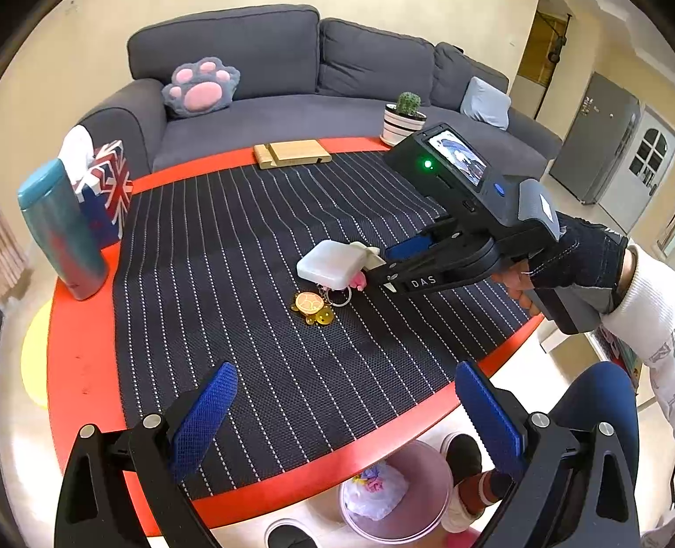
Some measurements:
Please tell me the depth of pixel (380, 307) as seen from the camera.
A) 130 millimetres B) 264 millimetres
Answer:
B)
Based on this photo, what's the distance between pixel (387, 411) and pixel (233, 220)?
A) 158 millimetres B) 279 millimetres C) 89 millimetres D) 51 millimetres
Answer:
B)
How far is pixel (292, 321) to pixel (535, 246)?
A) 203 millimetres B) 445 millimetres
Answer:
A)
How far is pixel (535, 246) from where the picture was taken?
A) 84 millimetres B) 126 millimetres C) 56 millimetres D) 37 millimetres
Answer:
B)
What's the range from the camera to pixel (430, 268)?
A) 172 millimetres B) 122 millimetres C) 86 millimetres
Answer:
A)
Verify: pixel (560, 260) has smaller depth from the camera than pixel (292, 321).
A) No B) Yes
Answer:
B)
